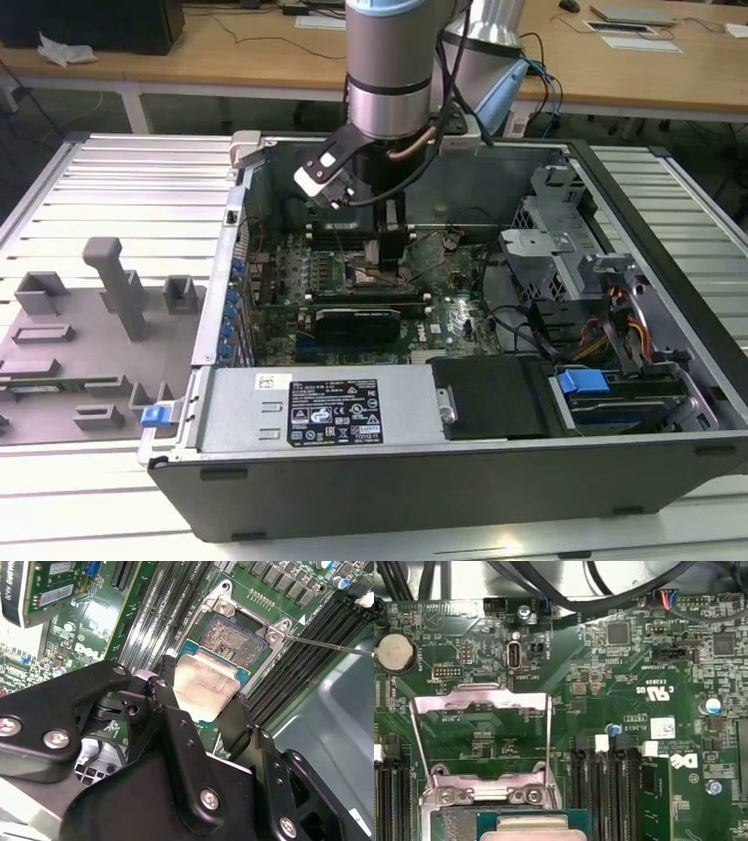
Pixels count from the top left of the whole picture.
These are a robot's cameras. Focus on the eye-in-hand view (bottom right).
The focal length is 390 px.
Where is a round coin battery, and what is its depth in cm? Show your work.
Location: (394, 653)
Opposite edges: (381, 637), (411, 668)
Apparent size = √((411 − 381)² + (668 − 637)²) = 43 px
Physical size ≈ 2.4 cm
Depth = focal length × physical size ÷ apparent size = 390 × 2.4 ÷ 43 = 21.8 cm
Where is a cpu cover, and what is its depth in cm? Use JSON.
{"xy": [480, 696], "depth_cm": 21.4}
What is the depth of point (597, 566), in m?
0.23
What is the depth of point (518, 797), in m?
0.20
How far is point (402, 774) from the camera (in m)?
0.21
